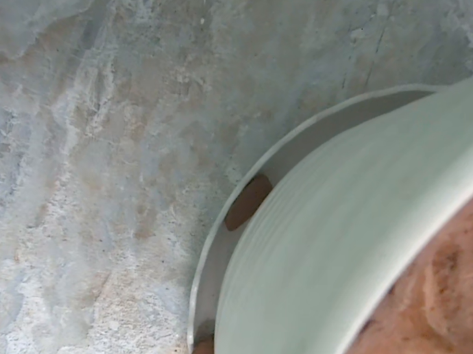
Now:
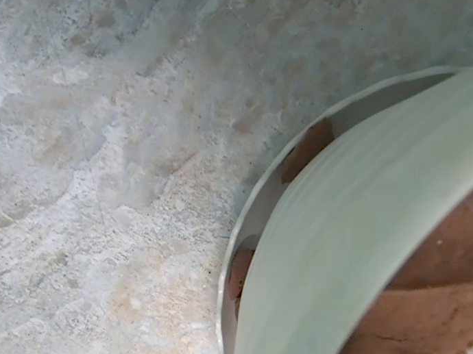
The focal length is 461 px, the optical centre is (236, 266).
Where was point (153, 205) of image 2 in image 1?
[90, 334]
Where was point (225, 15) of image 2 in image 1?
[87, 143]
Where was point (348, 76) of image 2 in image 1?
[221, 149]
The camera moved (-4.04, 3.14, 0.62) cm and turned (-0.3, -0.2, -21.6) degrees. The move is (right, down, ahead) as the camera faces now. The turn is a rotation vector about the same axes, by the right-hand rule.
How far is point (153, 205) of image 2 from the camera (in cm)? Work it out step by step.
In image 1: (90, 334)
Lens distortion: small
Without the rotation = (90, 334) rotated by (0.3, 0.2, 21.6) degrees = (77, 273)
Disparity in x = 77 - 153 = -76 px
Pixels from centre = 77 - 236 = -159 px
Depth = (focal length * move right - pixels from centre * move ahead) / disparity = (461 * (-4.04) - (-159) * 0.62) / (-76) = (-1862.44 - (-98.58)) / (-76) = -1763.86 / (-76) = 23.2 cm
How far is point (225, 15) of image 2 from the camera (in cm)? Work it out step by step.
In image 1: (87, 143)
Lens distortion: small, but non-square pixels can throw off triangulation
Depth by eye ~ 21.8 cm
